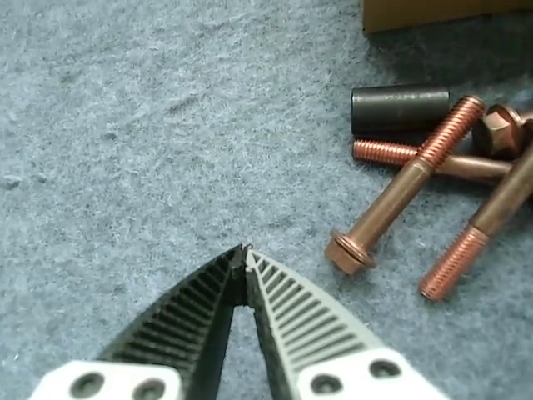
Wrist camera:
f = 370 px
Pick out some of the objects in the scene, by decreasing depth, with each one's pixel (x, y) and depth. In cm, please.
black metal cylinder: [376, 111], 14.0 cm
copper flange bolt: [479, 169], 13.2 cm
copper flange bolt: [350, 252], 13.2 cm
copper flange bolt: [504, 132], 12.8 cm
copper flange bolt: [516, 187], 12.1 cm

